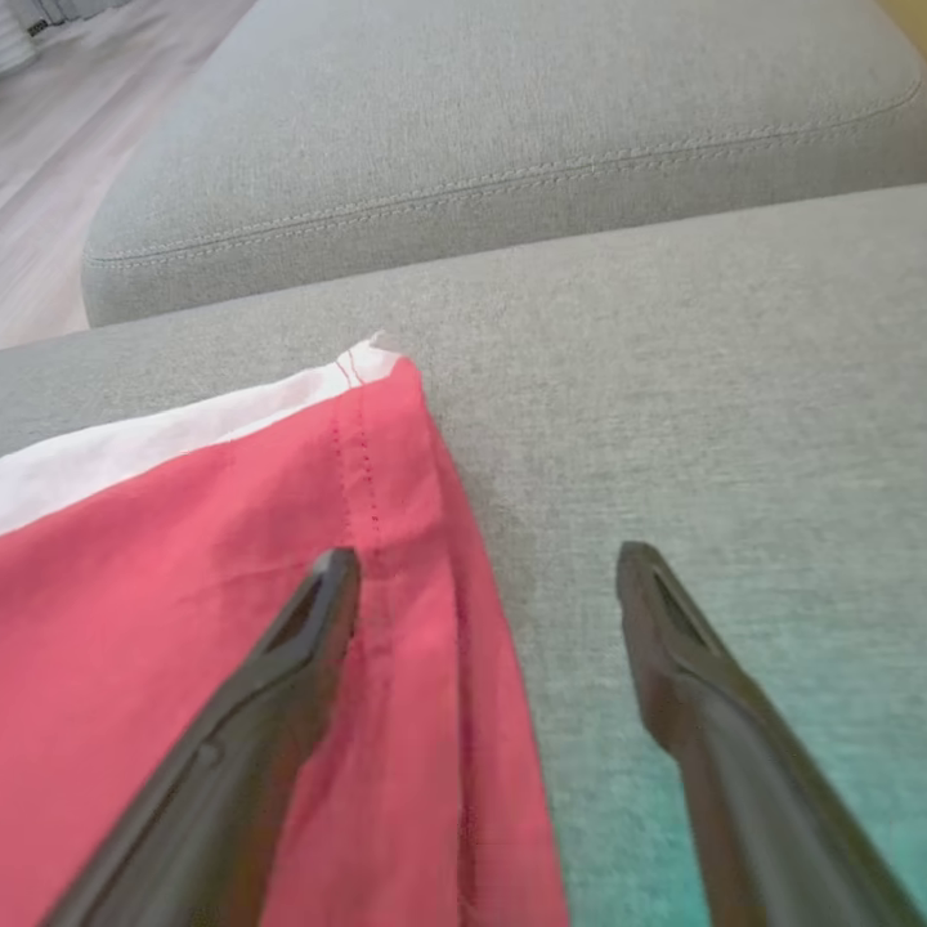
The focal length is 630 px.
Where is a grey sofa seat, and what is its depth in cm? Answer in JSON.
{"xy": [394, 133], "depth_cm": 36.2}
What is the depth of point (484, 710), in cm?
11.0
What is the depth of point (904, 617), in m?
0.113
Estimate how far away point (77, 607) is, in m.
0.128
